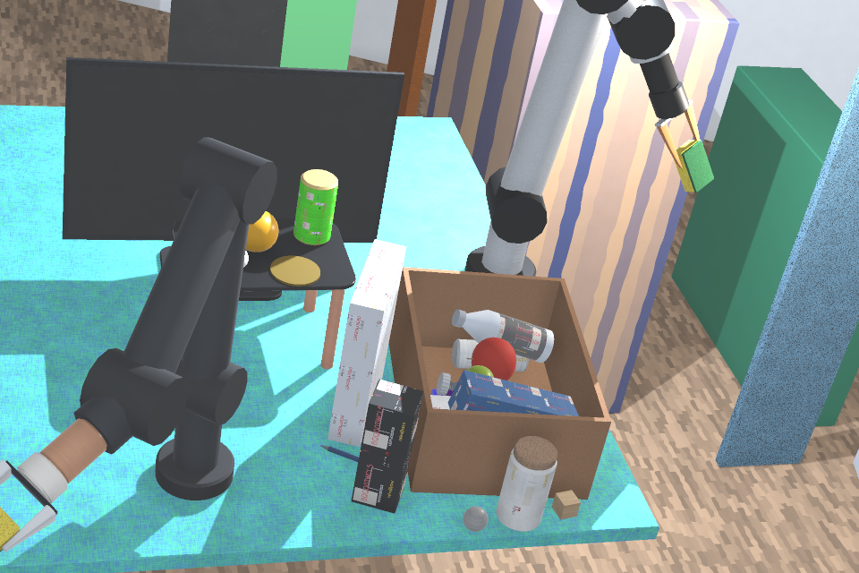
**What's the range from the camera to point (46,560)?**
Roughly 2.10m.

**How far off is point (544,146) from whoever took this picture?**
Roughly 2.69m.

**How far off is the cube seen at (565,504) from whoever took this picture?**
Roughly 2.33m.

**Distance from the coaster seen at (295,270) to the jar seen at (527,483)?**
Roughly 0.55m.

